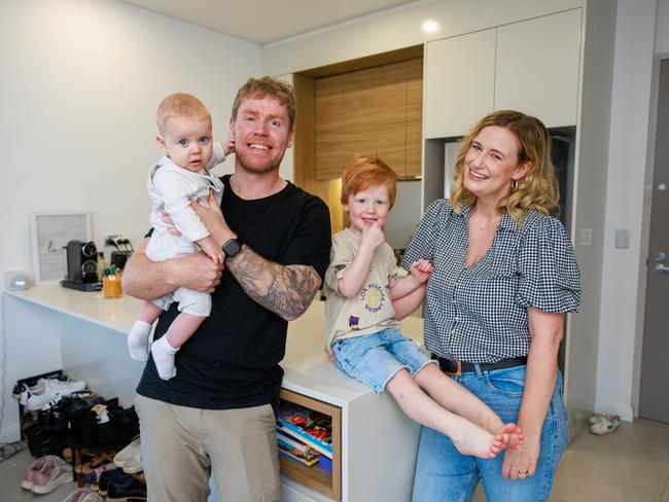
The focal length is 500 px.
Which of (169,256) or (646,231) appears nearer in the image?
(169,256)

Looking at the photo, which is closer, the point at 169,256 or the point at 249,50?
the point at 169,256

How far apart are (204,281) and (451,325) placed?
25.3 inches

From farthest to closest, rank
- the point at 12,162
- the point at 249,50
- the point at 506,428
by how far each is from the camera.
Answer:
the point at 249,50, the point at 12,162, the point at 506,428

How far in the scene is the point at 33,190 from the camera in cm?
291

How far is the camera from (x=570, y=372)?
9.25 ft

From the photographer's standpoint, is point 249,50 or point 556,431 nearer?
point 556,431

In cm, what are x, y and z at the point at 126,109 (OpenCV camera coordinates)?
(-139, -95, 331)

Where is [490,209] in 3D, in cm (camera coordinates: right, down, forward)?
(42, -11, 133)

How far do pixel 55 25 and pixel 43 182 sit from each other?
0.93m

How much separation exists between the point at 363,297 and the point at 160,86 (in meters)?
2.77

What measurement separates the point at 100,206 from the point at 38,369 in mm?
1078

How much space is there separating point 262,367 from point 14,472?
7.05 ft

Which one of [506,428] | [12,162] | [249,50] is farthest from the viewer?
[249,50]

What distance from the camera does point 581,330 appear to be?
290 centimetres

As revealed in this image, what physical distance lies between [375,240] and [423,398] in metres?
0.44

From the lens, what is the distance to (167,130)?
1298mm

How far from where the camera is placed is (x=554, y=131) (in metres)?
2.82

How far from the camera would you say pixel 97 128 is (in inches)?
125

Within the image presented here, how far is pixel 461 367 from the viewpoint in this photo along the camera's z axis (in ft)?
4.25

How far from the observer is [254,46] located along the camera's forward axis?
4.16 m

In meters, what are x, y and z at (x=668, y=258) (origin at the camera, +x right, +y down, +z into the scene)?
(2.07, 0.05, 3.07)

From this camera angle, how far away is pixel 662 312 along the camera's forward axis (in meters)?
3.10
